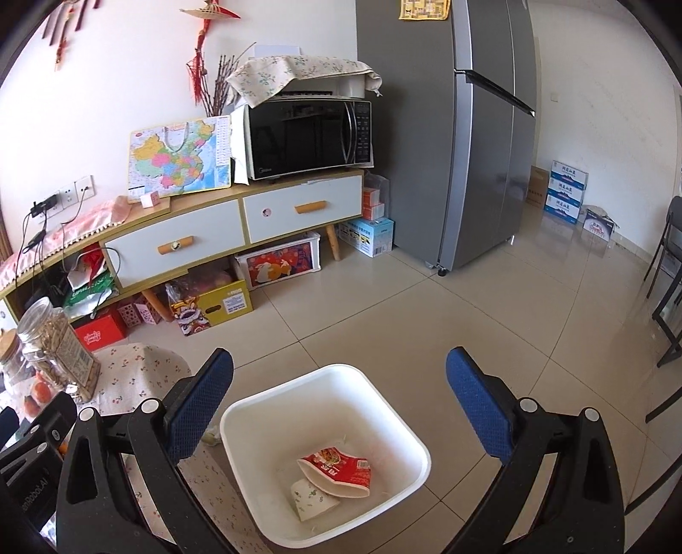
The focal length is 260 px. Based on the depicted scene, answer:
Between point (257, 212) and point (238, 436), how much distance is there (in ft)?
2.290

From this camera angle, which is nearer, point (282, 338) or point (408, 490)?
point (408, 490)

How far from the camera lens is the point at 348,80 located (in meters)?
0.723

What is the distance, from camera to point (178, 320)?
0.735 meters

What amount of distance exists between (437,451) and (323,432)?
0.894ft

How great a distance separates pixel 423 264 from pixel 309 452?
91.5cm

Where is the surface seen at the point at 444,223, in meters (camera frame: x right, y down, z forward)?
(0.401, -0.214, 0.950)

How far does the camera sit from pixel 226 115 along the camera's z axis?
78.1 centimetres

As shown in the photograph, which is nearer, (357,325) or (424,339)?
(424,339)

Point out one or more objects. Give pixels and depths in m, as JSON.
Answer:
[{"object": "white bin", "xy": [383, 440], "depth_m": 0.352}, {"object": "white paper cup", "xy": [311, 501], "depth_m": 0.346}, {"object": "red noodle cup", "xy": [337, 469], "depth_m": 0.406}]

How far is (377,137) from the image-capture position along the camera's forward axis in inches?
41.51

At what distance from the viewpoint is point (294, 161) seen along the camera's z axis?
77.4cm

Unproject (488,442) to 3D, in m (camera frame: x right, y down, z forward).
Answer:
(0.047, 0.053, 0.062)

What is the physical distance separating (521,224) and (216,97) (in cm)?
205.2

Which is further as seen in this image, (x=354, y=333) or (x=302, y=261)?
(x=302, y=261)

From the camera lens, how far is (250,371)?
0.680 m

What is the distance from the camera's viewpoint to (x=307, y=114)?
711mm

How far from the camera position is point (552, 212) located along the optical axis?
1.973 metres
